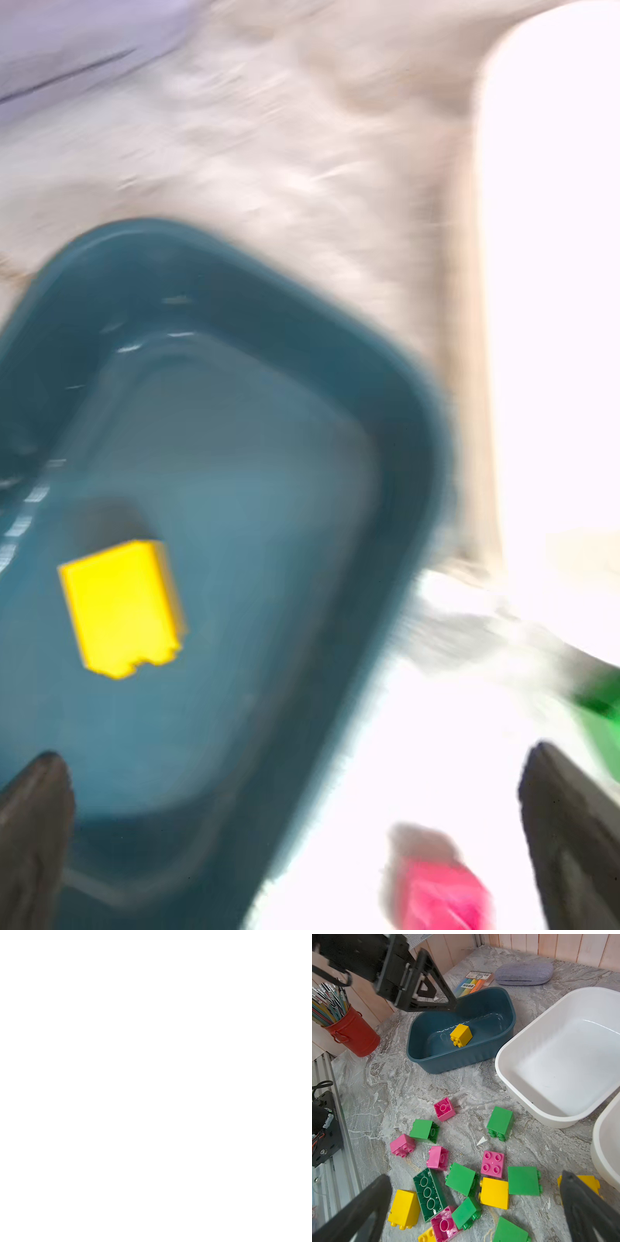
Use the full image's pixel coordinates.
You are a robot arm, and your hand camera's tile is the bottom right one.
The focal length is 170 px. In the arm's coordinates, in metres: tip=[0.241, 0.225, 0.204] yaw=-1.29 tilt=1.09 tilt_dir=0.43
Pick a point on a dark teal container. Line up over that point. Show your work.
Dark teal container: pixel (451, 1059)
Where the gripper would land: (507, 1198)
Offset right in the picture ≈ -0.083 m
Offset up in the picture ≈ 0.232 m
Picture right, in the arm's axes = (cos(yaw), sin(yaw)) = (cos(-1.29), sin(-1.29)) = (0.277, -0.961)
Picture up, in the arm's axes = (-sin(yaw), cos(yaw)) = (0.961, 0.277)
Move = offset right × picture right + offset up × picture up = -0.083 × (0.277, -0.961) + 0.232 × (0.961, 0.277) = (0.200, 0.144) m
Goal = tip + move = (0.241, 0.225) + (0.200, 0.144) = (0.441, 0.369) m
Distance to move = √(0.200² + 0.144²) = 0.246 m
Lined up already (within 0.02 m)? 0.246 ≥ 0.02, so no
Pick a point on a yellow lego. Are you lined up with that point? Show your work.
Yellow lego: pixel (461, 1035)
Where the gripper would land: (507, 1198)
Offset right in the picture ≈ -0.068 m
Offset up in the picture ≈ 0.303 m
Picture right, in the arm's axes = (cos(yaw), sin(yaw)) = (cos(-1.29), sin(-1.29)) = (0.277, -0.961)
Picture up, in the arm's axes = (-sin(yaw), cos(yaw)) = (0.961, 0.277)
Move = offset right × picture right + offset up × picture up = -0.068 × (0.277, -0.961) + 0.303 × (0.961, 0.277) = (0.272, 0.149) m
Goal = tip + move = (0.241, 0.225) + (0.272, 0.149) = (0.513, 0.374) m
Distance to move = √(0.272² + 0.149²) = 0.310 m
Lined up (within 0.02 m)? 0.310 ≥ 0.02, so no
